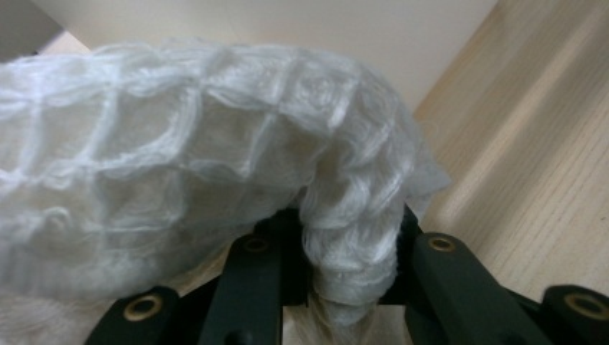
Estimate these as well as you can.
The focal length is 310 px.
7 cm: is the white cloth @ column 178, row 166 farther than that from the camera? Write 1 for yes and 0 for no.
0
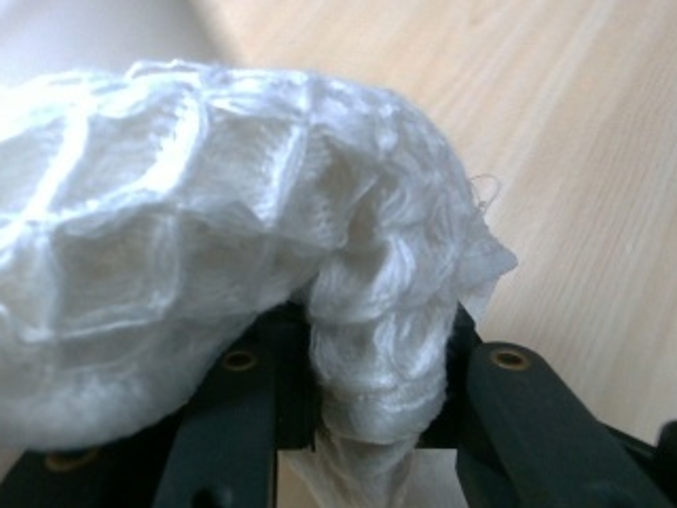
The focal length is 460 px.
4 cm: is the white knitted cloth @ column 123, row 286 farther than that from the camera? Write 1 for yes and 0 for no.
1
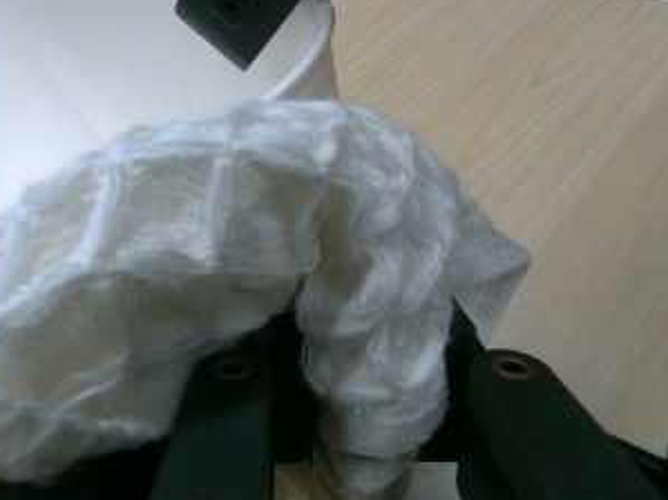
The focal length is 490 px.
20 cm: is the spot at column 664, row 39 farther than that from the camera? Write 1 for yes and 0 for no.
1
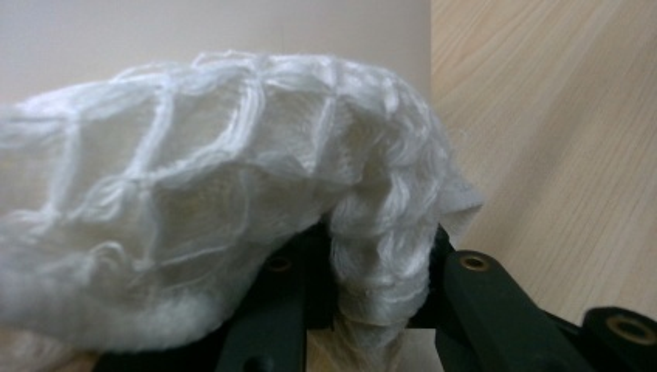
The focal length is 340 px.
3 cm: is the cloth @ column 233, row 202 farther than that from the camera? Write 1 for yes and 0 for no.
1
